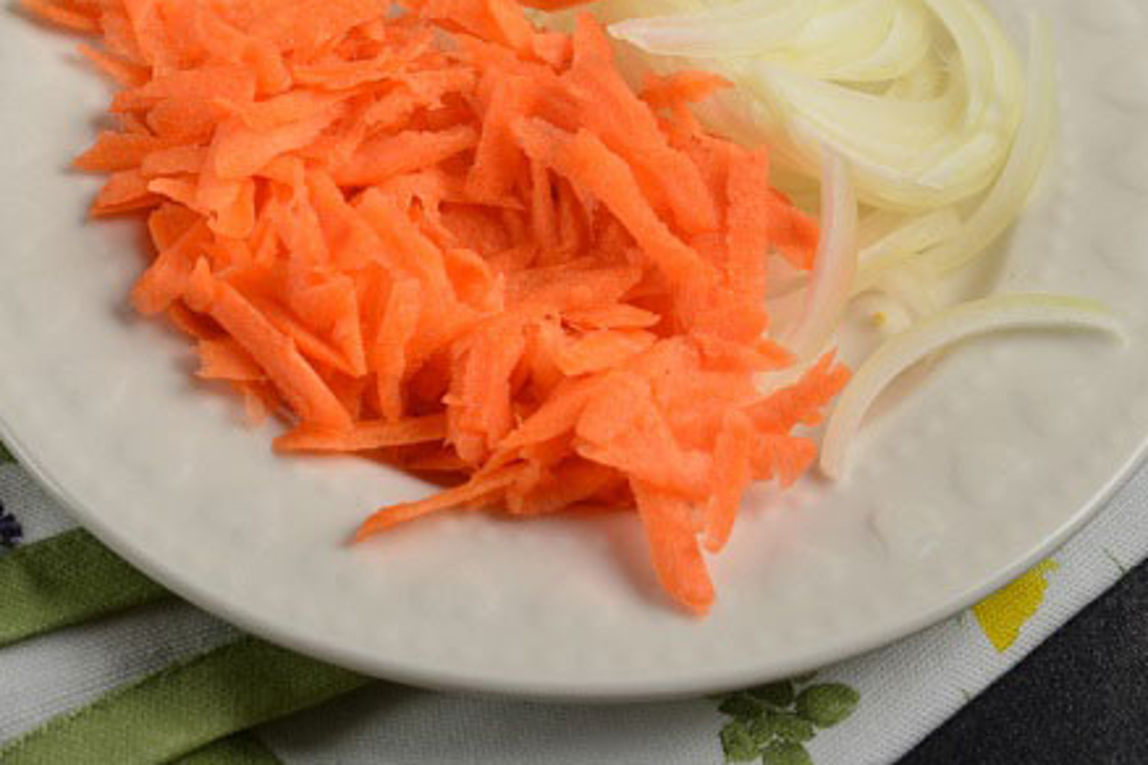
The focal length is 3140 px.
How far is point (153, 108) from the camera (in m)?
0.54
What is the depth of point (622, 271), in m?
0.52
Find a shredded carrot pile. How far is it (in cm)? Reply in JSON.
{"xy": [446, 221], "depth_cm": 53.4}
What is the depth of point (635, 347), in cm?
51.5
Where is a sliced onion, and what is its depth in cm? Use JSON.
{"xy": [937, 341], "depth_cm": 52.5}
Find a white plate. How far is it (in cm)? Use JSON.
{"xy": [591, 575], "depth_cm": 49.8}
